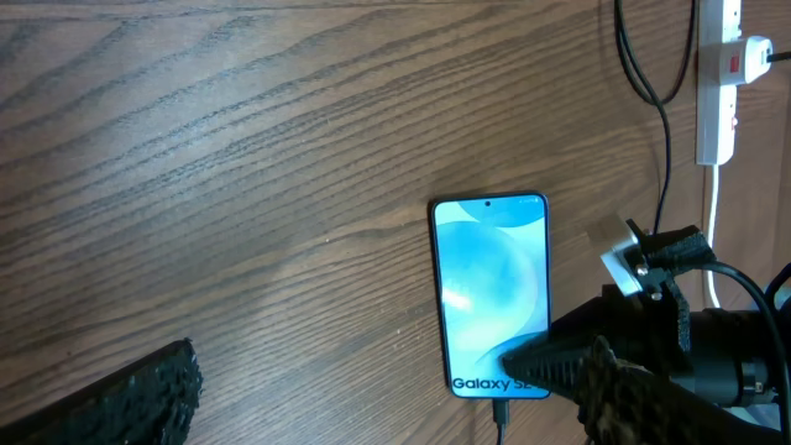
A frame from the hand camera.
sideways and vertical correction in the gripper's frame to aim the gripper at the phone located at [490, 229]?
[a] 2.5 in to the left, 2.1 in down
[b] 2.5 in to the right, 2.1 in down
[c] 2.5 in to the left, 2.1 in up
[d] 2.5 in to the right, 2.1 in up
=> [b]
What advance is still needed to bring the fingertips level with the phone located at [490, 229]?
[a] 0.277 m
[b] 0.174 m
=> [b]
